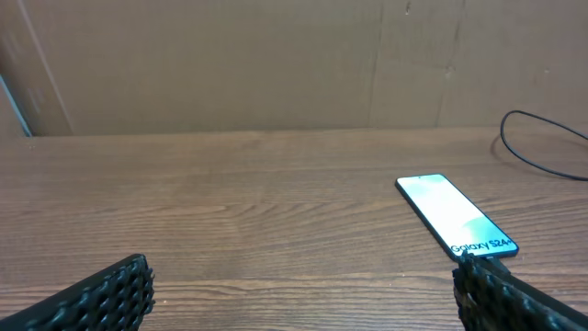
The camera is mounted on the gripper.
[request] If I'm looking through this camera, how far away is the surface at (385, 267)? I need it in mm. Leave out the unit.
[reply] 308
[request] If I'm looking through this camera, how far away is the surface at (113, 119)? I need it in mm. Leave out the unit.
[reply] 629
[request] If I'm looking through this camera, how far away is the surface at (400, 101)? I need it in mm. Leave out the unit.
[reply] 608
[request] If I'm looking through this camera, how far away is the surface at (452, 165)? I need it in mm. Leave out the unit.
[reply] 486
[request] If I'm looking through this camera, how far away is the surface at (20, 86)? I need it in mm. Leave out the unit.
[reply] 597
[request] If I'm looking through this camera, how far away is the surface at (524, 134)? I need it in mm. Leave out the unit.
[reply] 586
